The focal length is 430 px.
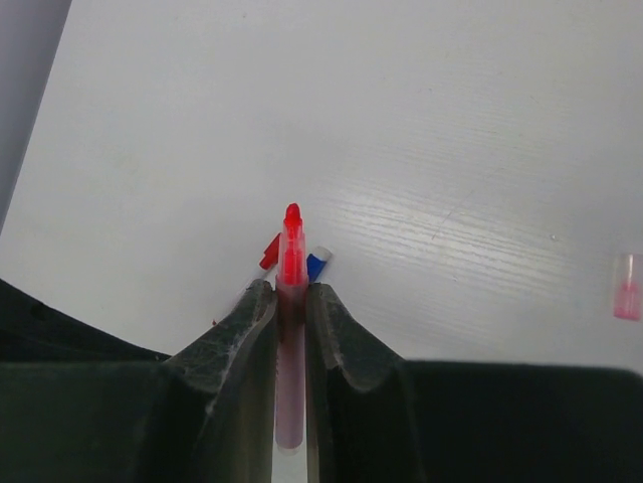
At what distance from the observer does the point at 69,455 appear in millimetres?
29

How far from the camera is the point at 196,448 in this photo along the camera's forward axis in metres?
0.046

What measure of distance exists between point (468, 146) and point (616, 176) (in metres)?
0.092

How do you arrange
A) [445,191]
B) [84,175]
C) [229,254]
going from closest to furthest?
[445,191] < [229,254] < [84,175]

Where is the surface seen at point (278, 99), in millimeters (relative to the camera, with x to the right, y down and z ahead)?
(-39, -128, 388)

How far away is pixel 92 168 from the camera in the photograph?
47.8cm

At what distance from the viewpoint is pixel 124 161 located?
1.506 ft

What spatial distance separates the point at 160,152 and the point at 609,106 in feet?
1.259

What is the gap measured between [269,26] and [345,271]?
0.241 meters

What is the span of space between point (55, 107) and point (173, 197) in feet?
0.793

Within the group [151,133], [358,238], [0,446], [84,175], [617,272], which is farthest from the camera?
[84,175]

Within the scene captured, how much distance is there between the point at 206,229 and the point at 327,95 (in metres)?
0.164

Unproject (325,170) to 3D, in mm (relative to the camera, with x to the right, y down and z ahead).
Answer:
(2, -59, 361)

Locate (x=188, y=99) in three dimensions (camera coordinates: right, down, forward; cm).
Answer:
(-13.5, -14.4, 43.2)

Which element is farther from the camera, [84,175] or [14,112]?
[14,112]

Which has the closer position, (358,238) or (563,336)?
(563,336)

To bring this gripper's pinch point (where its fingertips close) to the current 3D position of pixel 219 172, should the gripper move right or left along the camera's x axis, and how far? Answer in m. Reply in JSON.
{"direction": "left", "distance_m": 0.087}

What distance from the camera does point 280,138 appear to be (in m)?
0.382

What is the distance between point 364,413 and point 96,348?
0.155 metres

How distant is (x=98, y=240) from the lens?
1.510 feet

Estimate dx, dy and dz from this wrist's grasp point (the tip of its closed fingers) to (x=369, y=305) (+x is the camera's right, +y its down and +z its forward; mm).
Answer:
(46, 31, 184)

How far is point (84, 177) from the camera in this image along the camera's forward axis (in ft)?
1.579

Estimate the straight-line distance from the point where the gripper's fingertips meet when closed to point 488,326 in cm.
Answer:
19.7

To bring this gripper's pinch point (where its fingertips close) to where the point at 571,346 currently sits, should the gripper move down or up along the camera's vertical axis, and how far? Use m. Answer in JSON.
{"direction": "down", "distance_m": 0.048}

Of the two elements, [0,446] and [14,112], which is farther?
[14,112]

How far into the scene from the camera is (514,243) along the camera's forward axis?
29.8 cm

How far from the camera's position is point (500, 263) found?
30.0 centimetres
